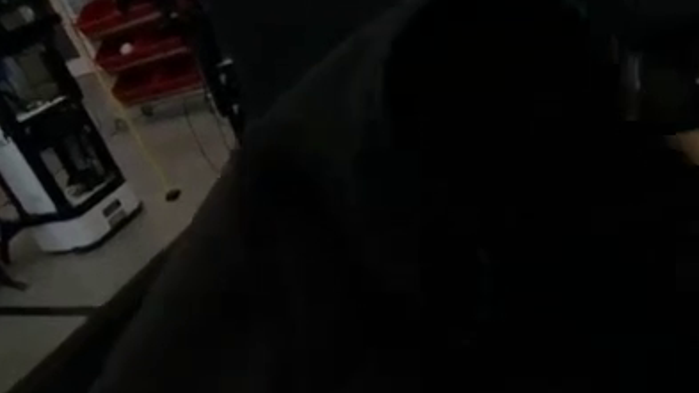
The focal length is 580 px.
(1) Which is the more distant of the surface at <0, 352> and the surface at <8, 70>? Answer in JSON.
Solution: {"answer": "surface at <8, 70>"}
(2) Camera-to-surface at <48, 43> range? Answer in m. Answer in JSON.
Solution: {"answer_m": 3.09}
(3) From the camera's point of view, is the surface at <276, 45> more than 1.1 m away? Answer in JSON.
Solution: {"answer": true}
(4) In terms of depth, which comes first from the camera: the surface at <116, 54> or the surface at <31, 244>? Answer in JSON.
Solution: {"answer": "surface at <31, 244>"}
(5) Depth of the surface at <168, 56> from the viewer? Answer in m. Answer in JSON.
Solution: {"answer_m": 4.82}
